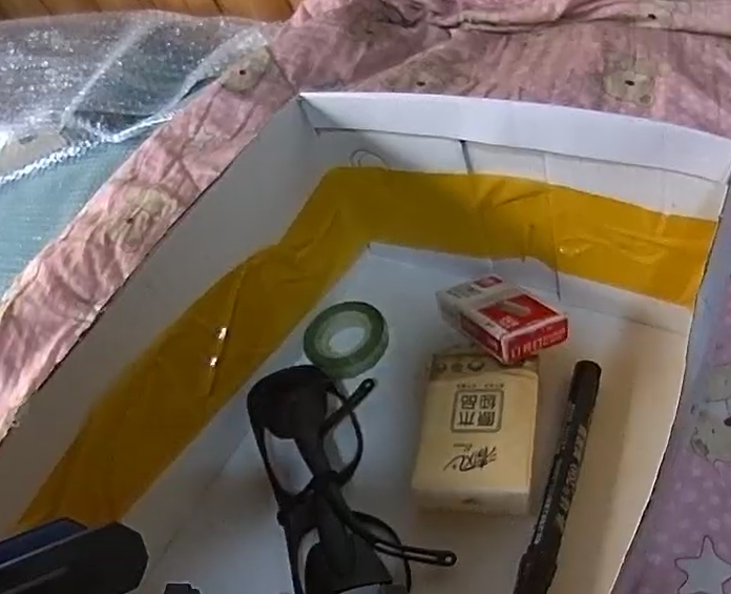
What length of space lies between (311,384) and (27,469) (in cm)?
14.7

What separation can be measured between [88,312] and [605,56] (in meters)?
0.459

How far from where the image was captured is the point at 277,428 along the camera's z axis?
0.311 meters

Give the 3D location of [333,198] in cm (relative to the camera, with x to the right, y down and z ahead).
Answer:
(-1.8, -5.8, 37.3)

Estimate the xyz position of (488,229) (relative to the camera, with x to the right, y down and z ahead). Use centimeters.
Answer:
(6.5, -3.7, 33.7)

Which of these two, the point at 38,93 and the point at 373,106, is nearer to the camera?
the point at 373,106

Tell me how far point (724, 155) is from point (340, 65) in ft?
1.366

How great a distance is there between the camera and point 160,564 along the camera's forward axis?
0.304m

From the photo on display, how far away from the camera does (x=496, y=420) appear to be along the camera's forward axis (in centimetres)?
27.8

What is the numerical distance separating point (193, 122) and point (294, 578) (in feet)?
1.385

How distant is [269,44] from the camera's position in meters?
0.582

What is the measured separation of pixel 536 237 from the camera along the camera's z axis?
1.060 feet

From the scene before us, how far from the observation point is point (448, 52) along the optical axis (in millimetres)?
560

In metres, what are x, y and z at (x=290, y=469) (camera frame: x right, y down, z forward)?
(-0.037, 0.085, 0.310)

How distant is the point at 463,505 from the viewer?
271mm

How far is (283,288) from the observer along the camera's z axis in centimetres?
35.2

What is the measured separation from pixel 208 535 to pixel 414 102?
0.238 meters

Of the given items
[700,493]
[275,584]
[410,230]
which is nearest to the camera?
[700,493]

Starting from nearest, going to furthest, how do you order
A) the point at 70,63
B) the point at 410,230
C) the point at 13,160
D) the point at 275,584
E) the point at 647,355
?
the point at 275,584 → the point at 647,355 → the point at 410,230 → the point at 70,63 → the point at 13,160

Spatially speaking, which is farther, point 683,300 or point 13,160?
point 13,160

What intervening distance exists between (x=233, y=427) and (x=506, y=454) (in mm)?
150

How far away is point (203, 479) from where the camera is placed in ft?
1.065

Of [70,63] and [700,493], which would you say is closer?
[700,493]
